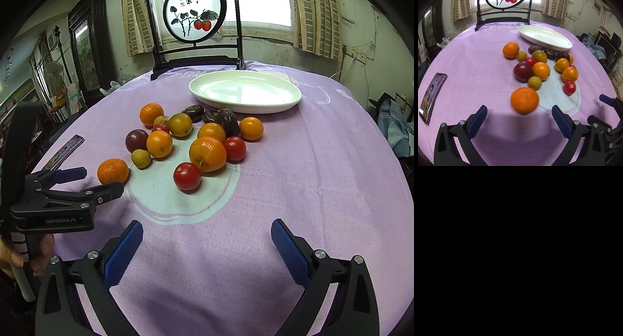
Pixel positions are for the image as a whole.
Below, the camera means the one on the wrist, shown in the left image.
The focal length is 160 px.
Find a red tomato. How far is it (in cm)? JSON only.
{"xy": [187, 176], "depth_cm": 16.1}
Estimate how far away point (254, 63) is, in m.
0.527
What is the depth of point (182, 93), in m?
0.366
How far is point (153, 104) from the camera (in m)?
0.258
